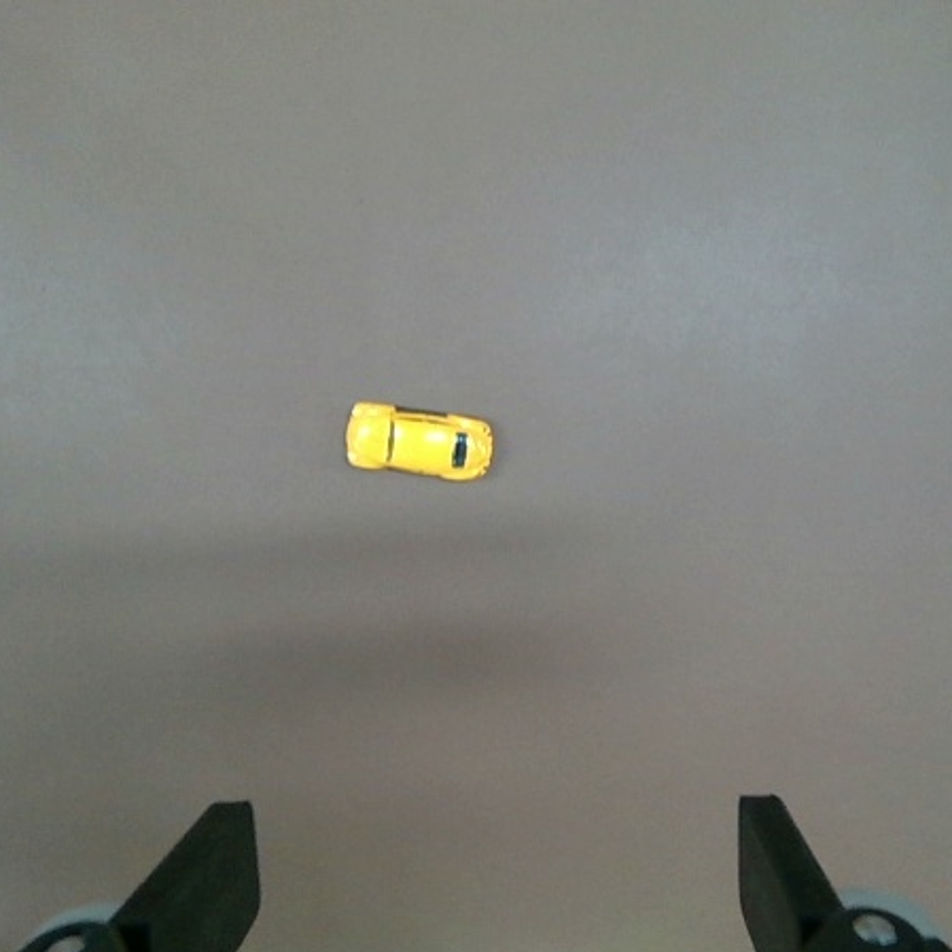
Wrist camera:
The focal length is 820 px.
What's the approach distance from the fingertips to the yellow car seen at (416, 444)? About 41.7 centimetres.
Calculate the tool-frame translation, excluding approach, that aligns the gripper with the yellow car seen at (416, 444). Left: 8.1 centimetres / up: 5.9 centimetres.
